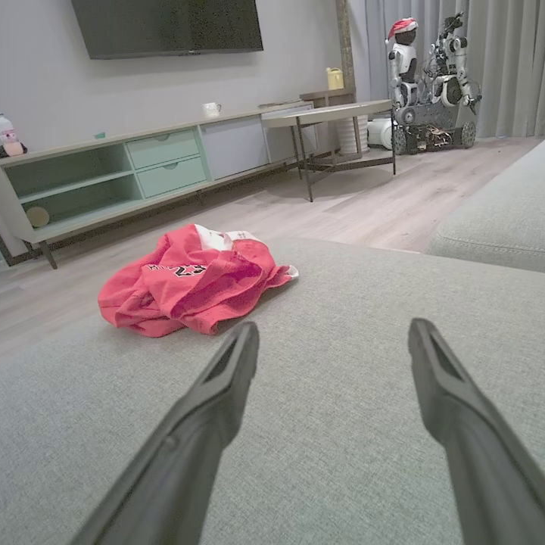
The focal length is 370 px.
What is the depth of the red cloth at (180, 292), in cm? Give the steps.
Actual size ≈ 14.8 cm
Edges: (133, 329), (252, 238)
Size in the image = sqrt((252 - 133)^2 + (329 - 238)^2) = 150 px
Distance = focal length * actual size / size in the image = 370 * 14.8 / 150 = 36.5 cm
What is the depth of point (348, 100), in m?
3.02
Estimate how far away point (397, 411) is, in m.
0.23
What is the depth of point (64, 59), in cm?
178.6
